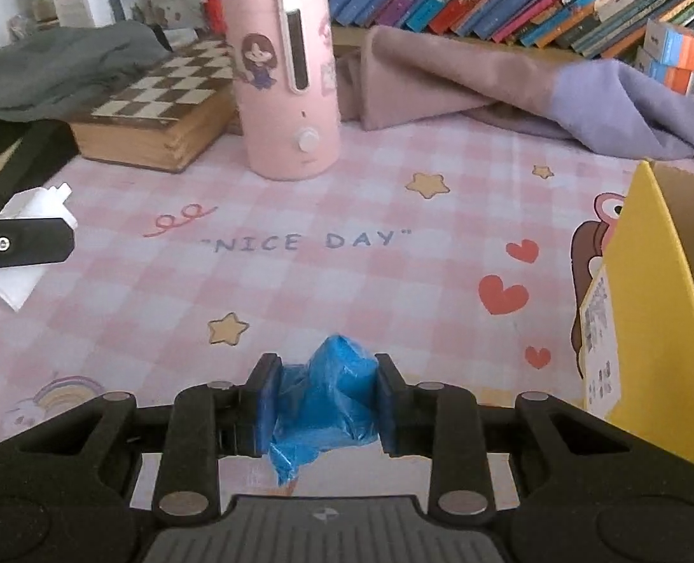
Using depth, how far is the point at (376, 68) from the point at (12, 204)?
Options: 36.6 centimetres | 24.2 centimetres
36.6 centimetres
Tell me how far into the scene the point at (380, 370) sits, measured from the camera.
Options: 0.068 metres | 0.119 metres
0.119 metres
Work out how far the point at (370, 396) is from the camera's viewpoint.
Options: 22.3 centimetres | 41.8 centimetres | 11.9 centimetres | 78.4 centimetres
11.9 centimetres
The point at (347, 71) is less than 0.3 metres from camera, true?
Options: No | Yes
No
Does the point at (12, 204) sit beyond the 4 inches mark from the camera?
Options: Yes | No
Yes
